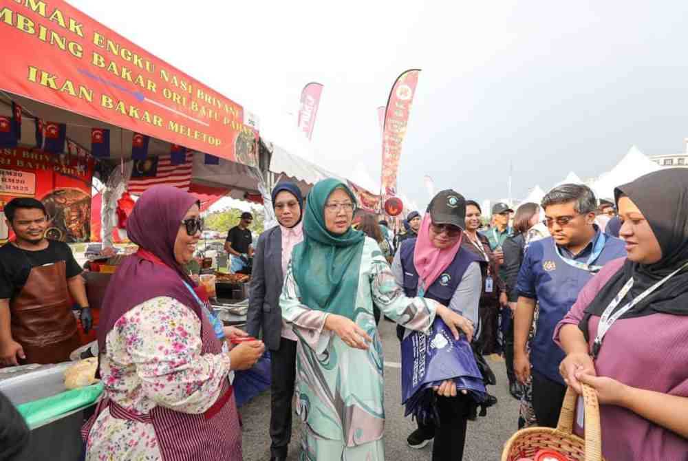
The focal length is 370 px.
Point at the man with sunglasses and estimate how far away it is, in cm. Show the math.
Location: (557, 289)
Edges: (539, 423), (580, 186)
Apparent size = √((580 - 539)² + (423 - 186)²) = 241 px
Actual size ≈ 89.9 cm
Distance = focal length · actual size / apparent size = 370 · 89.9 / 241 = 138.0 cm
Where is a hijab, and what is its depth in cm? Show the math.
Location: (143, 271)
Edges: (103, 351), (176, 188)
Apparent size = √((176 - 103)² + (351 - 188)²) = 179 px
Actual size ≈ 48.4 cm
Distance = focal length · actual size / apparent size = 370 · 48.4 / 179 = 100.0 cm
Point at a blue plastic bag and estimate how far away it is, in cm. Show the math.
Location: (437, 369)
Edges: (408, 415), (461, 336)
Apparent size = √((461 - 408)² + (415 - 336)²) = 95 px
Actual size ≈ 29.8 cm
Distance = focal length · actual size / apparent size = 370 · 29.8 / 95 = 116.1 cm
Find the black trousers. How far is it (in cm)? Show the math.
Location: (509, 347)
Edges: (508, 307), (510, 384)
Apparent size = √((510 - 508)² + (384 - 307)²) = 77 px
Actual size ≈ 53.5 cm
Distance = focal length · actual size / apparent size = 370 · 53.5 / 77 = 257.1 cm
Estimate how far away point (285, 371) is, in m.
1.73
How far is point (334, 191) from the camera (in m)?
1.29
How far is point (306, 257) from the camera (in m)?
1.32
